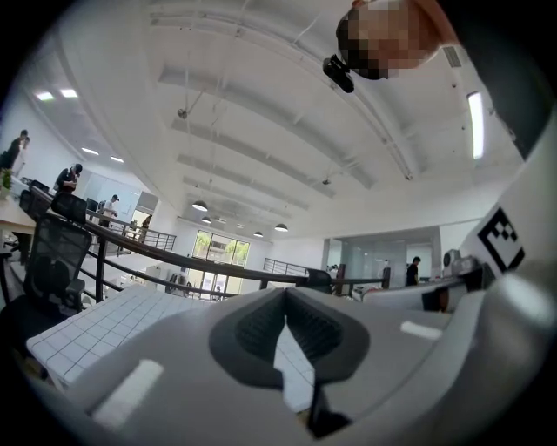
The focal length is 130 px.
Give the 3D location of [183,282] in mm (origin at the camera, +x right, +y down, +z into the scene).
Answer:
(-4890, 3023, 5313)

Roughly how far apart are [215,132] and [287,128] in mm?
1962

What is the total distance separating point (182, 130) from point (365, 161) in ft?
15.494

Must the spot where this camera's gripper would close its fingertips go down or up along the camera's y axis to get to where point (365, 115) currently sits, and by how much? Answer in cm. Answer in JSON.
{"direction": "up", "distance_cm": 179.1}

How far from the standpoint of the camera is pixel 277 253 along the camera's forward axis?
21.208 ft

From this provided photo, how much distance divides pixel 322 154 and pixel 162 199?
5394 millimetres

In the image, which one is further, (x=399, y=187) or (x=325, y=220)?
(x=325, y=220)

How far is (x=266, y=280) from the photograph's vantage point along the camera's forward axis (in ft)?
3.566

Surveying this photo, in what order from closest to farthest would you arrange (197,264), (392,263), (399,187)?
(197,264), (399,187), (392,263)

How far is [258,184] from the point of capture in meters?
4.869

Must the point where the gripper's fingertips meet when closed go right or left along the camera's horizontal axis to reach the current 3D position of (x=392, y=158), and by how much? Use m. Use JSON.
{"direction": "right", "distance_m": 2.242}

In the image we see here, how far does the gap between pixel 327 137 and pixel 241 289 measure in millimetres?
6749

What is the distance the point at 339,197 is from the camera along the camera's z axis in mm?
4633

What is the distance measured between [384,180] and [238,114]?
13.515 feet

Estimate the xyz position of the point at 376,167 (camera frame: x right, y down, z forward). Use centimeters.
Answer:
(245.7, -141.1, 280.2)

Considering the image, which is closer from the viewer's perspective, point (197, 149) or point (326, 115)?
point (326, 115)

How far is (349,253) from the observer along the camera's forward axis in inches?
201.47

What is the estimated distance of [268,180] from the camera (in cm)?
460.9

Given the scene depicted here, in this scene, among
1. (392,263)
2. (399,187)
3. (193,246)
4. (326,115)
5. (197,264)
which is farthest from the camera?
(193,246)

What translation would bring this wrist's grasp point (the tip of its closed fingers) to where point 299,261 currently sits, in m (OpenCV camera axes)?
(0.777, 1.608, 5.228)

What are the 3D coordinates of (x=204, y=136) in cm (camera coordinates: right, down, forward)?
(-198.7, -222.2, 273.9)

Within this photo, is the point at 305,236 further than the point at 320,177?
Yes

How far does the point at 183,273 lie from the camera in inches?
213.71

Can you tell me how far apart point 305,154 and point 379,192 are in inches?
101.93

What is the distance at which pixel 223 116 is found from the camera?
228.1 cm

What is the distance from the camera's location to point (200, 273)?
5603mm

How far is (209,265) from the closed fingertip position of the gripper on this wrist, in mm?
995
